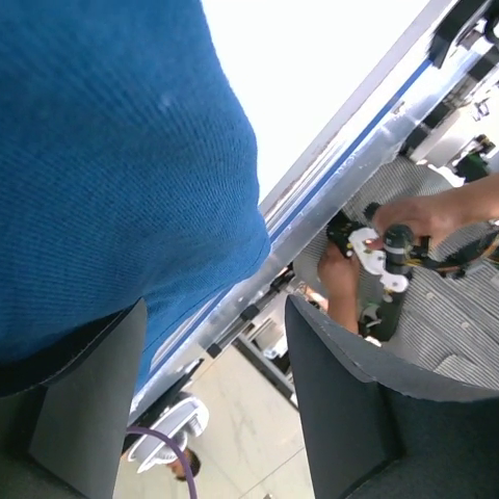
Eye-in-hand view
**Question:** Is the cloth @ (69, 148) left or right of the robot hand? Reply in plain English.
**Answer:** For alignment with the cloth @ (69, 148), the direction of travel is left.

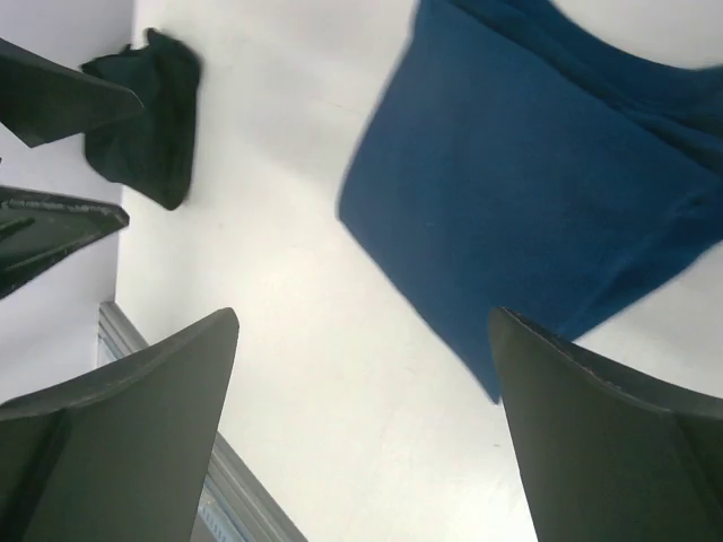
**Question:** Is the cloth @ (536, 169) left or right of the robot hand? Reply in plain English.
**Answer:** For alignment with the cloth @ (536, 169), the direction of travel is right.

